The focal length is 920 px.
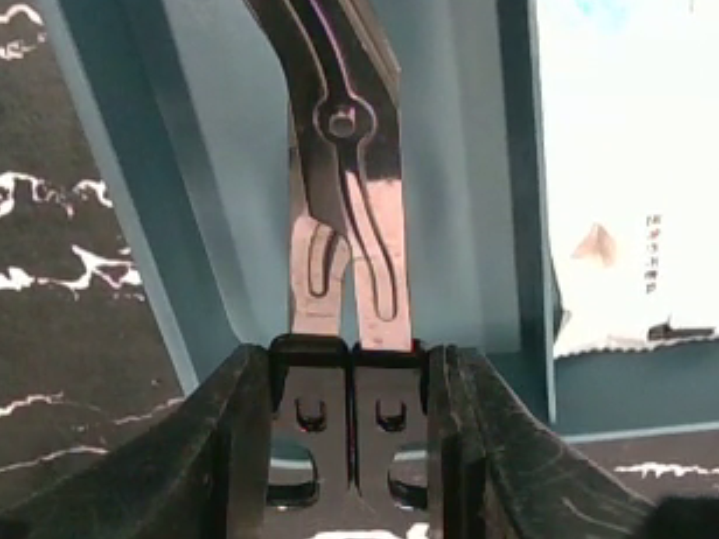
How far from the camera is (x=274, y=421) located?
0.447 feet

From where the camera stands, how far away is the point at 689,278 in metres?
0.202

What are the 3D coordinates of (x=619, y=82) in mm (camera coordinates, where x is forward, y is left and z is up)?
(173, -50, 36)

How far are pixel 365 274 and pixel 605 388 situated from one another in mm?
101

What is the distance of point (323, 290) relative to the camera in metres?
0.135

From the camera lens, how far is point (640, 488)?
0.259 m

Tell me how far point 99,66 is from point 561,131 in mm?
88

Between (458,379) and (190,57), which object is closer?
(458,379)

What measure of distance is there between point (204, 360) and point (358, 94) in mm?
100

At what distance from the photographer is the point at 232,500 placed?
9.1 centimetres

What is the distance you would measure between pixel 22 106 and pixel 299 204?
0.295ft

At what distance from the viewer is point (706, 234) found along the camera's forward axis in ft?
0.636

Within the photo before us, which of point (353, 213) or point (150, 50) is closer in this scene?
point (353, 213)

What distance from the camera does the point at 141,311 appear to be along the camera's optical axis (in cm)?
22.2

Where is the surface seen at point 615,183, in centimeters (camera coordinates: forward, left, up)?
(18.8, -5.3, 1.8)

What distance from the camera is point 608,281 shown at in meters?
0.204

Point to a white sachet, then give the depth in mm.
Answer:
(694,152), 182 mm

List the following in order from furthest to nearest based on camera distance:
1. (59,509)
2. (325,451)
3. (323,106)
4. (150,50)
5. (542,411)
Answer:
(542,411)
(150,50)
(325,451)
(323,106)
(59,509)
